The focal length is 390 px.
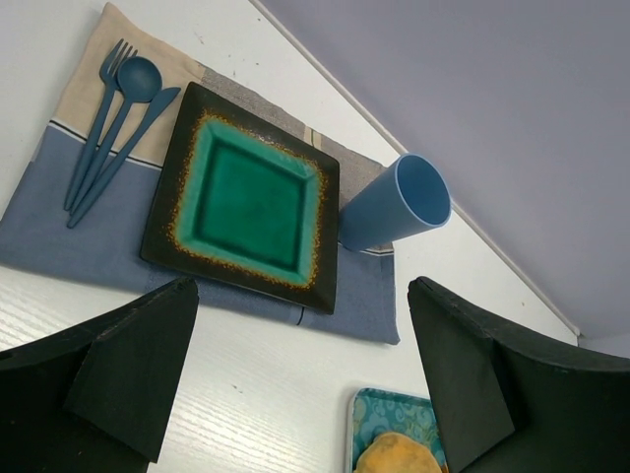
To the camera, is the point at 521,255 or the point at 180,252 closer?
the point at 180,252

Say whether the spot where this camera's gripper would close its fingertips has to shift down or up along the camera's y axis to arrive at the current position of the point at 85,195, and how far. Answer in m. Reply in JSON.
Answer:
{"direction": "up", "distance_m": 0.054}

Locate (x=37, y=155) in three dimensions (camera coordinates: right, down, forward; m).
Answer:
(-0.217, -0.067, 0.296)

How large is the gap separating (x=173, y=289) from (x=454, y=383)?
92 millimetres

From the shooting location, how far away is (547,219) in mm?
704

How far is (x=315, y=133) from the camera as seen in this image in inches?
20.26

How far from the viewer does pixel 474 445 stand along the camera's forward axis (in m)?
0.091

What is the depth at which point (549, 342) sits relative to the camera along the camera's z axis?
0.083 m

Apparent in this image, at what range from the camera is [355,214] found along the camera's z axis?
451mm

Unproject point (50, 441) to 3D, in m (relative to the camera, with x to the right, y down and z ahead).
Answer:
(-0.049, 0.036, 0.069)

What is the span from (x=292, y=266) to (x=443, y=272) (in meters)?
0.309

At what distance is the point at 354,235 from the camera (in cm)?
46.5

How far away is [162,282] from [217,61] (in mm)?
286

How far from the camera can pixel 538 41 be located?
1.642ft

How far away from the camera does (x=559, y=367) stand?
0.061 meters

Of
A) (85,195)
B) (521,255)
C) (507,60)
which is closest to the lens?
(85,195)

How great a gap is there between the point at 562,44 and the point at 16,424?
635mm

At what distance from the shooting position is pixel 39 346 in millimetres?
82

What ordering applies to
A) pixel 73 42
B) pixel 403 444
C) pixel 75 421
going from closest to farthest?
pixel 75 421 → pixel 73 42 → pixel 403 444

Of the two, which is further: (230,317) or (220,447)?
(230,317)

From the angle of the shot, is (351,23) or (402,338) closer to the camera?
(402,338)

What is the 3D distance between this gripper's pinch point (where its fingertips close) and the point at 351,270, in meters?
0.330

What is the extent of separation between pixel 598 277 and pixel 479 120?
0.442 m

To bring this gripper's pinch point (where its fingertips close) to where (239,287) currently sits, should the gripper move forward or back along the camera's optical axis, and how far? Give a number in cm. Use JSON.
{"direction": "forward", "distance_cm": 21.2}

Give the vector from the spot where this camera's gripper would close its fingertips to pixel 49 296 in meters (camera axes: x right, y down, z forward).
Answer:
(-0.191, 0.023, 0.130)

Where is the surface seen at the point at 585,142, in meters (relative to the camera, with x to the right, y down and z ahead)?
(0.407, -0.151, 0.579)

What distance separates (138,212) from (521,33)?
51.7cm
